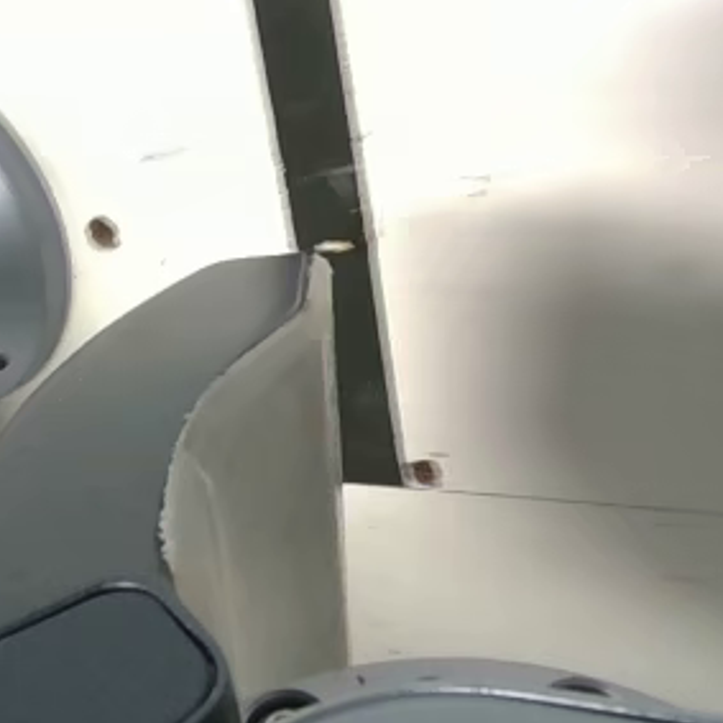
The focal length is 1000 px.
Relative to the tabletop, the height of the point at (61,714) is 17.5 cm.
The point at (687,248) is 0.0 cm above the tabletop.
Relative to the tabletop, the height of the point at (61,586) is 16.5 cm.
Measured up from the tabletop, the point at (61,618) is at 16.8 cm.
